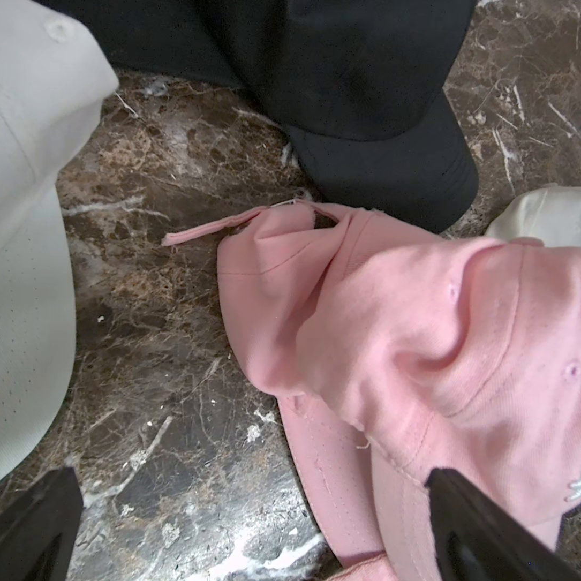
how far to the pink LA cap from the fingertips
9.3 centimeters
